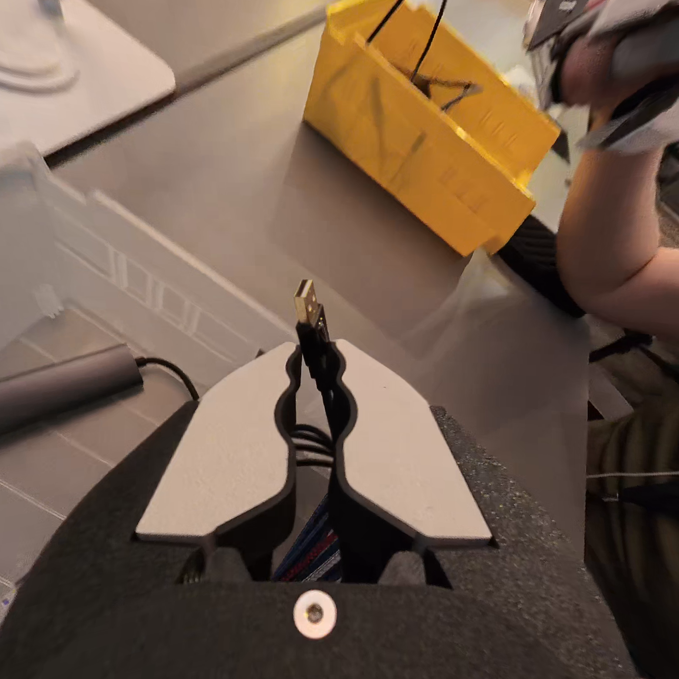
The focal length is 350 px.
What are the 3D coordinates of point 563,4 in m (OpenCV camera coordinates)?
(0.450, -0.675, 0.803)

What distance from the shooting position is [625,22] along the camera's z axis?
0.186m

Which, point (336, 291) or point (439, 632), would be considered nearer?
point (439, 632)

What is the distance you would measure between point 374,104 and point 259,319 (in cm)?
32.8

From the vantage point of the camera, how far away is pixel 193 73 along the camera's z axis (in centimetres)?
39.8

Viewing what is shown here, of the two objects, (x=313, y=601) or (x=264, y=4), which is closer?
(x=313, y=601)

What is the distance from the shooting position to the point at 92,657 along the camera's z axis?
0.040 m

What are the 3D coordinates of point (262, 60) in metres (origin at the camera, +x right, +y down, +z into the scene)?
(-0.099, -0.348, 0.467)

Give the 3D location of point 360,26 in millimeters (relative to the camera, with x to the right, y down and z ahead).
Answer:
(23, -368, 452)

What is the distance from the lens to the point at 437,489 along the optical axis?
2.79 inches

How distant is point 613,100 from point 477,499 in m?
0.328

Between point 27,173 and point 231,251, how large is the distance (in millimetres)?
158

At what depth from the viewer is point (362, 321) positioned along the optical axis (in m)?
0.347

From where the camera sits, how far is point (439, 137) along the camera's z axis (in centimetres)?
38.9

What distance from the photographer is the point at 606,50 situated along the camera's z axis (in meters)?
0.256

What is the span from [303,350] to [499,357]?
340mm

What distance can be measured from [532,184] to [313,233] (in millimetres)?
501

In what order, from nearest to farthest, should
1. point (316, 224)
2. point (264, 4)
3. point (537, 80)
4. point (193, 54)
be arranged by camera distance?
point (316, 224)
point (193, 54)
point (264, 4)
point (537, 80)

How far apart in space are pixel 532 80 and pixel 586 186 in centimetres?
81.9

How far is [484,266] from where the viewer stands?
48.6cm

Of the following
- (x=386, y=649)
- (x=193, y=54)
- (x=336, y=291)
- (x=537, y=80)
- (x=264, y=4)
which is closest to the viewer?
(x=386, y=649)

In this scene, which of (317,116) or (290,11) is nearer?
(317,116)

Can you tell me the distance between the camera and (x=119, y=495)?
0.211ft
